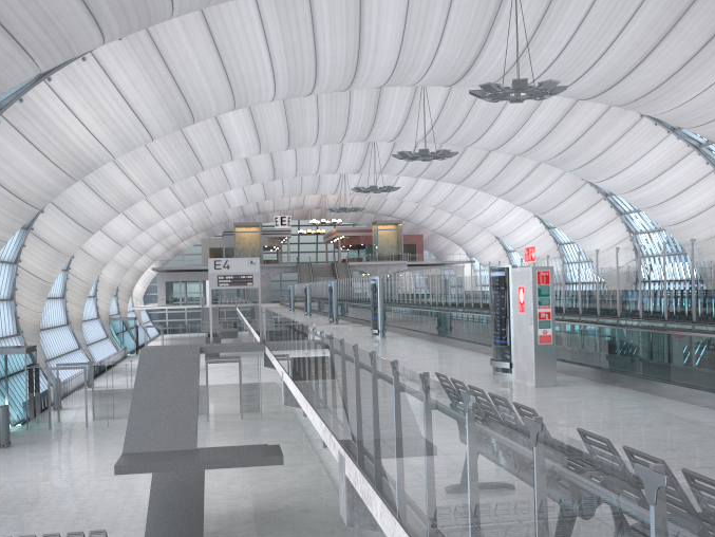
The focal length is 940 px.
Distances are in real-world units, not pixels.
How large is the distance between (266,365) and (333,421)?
19.2 m

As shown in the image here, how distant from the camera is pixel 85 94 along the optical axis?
128ft

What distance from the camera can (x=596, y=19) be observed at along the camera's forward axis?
4148 centimetres

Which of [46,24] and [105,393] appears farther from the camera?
[105,393]

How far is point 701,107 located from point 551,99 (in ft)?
45.0

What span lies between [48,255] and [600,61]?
35730 mm

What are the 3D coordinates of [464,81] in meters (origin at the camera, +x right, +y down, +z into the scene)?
(5.46, -9.52, 47.88)

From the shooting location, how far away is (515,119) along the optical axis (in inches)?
2424

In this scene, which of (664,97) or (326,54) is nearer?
(326,54)

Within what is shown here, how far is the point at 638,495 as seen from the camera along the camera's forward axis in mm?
2521

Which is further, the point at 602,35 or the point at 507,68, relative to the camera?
the point at 507,68

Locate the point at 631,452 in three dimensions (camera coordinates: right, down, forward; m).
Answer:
(1.08, 0.73, 3.66)

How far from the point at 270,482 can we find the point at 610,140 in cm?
3960

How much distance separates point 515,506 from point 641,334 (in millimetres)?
10126

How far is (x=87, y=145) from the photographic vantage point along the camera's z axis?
137ft

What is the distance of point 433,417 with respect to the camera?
508 cm

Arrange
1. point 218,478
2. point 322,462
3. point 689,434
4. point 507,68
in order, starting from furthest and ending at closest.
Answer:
point 507,68
point 322,462
point 218,478
point 689,434

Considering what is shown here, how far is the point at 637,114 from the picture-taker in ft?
197

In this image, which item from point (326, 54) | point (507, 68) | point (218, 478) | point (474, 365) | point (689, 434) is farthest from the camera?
point (507, 68)

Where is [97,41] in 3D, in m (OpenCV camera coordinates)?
(-7.53, -6.57, 27.66)

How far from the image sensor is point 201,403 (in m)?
47.8

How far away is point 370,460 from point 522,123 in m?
56.6

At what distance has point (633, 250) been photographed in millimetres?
16890
